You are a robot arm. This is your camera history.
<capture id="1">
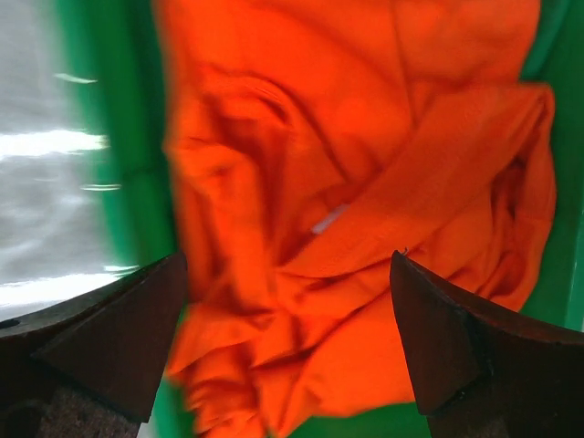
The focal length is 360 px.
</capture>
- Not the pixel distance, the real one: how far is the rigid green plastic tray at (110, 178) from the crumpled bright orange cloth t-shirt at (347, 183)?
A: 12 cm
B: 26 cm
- A
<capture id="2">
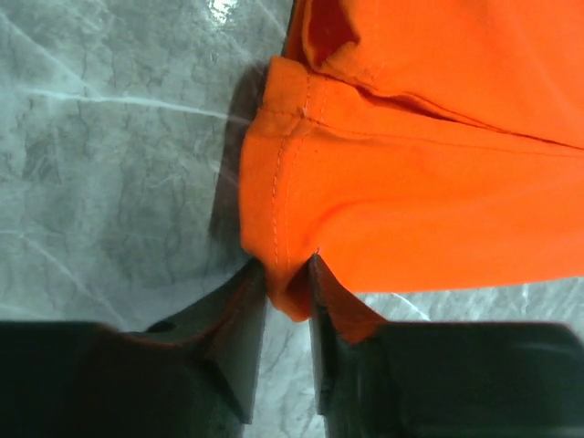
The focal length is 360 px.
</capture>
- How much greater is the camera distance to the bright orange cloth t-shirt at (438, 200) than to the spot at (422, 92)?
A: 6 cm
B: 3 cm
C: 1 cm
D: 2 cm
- B
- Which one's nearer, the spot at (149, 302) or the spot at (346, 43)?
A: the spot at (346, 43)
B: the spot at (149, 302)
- A
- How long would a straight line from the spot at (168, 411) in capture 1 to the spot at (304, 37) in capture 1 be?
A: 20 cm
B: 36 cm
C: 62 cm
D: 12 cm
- A
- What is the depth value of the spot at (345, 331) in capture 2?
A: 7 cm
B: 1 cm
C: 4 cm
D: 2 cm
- A
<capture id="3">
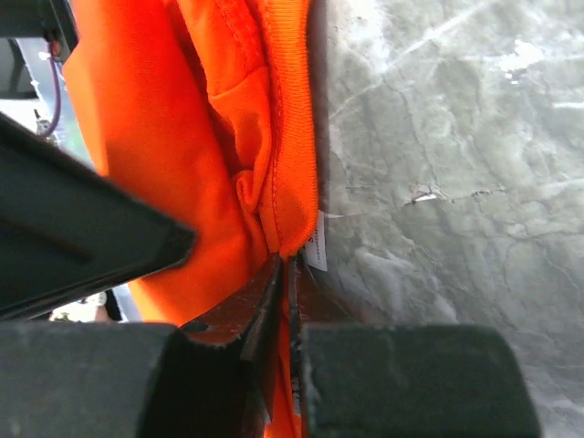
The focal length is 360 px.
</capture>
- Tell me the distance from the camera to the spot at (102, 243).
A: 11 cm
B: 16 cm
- A
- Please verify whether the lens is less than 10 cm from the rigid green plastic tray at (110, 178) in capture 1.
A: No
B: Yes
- A
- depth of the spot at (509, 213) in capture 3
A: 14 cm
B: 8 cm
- B
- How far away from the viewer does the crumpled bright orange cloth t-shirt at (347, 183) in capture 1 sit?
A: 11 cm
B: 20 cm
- B
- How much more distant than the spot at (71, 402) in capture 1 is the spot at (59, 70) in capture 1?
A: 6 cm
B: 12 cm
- B
